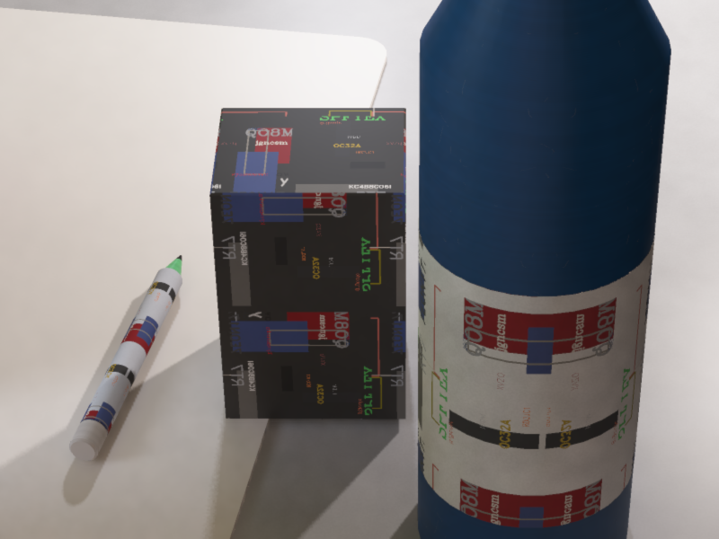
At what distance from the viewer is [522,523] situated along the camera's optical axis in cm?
79.9

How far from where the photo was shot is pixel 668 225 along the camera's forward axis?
1.02 meters

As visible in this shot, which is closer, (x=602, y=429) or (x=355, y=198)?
(x=602, y=429)

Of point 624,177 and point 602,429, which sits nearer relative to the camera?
point 624,177

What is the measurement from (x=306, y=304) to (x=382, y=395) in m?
0.06

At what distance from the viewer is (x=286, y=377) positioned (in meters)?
0.89

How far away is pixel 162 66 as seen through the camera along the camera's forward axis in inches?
45.05

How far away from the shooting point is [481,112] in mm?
691

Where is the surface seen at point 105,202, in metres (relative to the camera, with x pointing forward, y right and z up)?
(1.041, -0.129, 0.034)

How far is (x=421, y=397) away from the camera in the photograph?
31.67 inches

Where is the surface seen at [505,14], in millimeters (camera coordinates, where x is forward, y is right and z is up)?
(681, 49, 85)

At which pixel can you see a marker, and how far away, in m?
(127,363), 0.921 m

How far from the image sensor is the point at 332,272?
85.7 cm

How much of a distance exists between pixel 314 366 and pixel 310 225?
7.5cm

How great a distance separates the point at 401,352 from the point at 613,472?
124 millimetres

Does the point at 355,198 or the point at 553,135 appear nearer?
the point at 553,135

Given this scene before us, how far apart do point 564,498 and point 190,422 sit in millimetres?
194

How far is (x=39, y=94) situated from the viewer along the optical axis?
3.683ft
